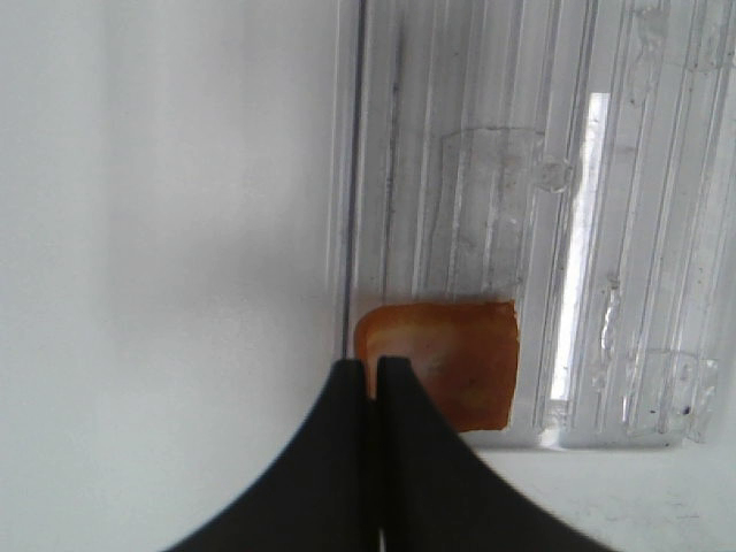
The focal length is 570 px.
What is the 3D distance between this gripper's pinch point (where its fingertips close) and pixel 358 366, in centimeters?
1.2

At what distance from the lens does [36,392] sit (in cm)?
17.2

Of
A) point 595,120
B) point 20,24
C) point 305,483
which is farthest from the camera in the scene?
point 595,120

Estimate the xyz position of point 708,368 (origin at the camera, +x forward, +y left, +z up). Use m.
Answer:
(0.195, -0.117, -0.040)

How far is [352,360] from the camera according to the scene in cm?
11.7

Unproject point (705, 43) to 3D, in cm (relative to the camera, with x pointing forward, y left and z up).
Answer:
(17.2, -10.2, 6.2)

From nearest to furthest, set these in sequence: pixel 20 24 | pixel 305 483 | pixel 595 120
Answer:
pixel 305 483 → pixel 20 24 → pixel 595 120

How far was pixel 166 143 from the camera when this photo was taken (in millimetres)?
162

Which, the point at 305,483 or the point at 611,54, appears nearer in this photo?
the point at 305,483

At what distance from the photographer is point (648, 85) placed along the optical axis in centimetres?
17.3

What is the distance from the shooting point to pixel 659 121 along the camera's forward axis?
0.576 feet

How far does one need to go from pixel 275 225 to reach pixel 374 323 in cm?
4.2

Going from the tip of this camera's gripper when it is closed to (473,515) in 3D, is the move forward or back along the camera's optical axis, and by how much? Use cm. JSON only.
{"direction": "back", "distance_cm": 5.5}

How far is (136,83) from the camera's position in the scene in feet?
0.52

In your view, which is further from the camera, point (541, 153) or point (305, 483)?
point (541, 153)

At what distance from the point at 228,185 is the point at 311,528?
4.68 inches

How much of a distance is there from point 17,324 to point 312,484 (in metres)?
0.13

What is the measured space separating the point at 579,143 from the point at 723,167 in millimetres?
48

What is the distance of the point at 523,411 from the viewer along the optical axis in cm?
19.1

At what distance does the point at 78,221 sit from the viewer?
6.44 inches

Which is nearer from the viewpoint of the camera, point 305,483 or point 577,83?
point 305,483

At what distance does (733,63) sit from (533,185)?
71 mm

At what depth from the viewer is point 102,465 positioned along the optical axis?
0.18 m

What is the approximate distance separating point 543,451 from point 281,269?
109mm

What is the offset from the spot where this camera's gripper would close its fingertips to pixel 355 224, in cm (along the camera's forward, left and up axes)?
(5.1, 0.3, 4.0)

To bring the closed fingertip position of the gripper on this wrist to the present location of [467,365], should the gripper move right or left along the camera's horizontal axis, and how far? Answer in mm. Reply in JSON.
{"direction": "right", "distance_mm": 32}

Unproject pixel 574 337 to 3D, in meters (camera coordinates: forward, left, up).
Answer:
(0.187, -0.068, -0.028)
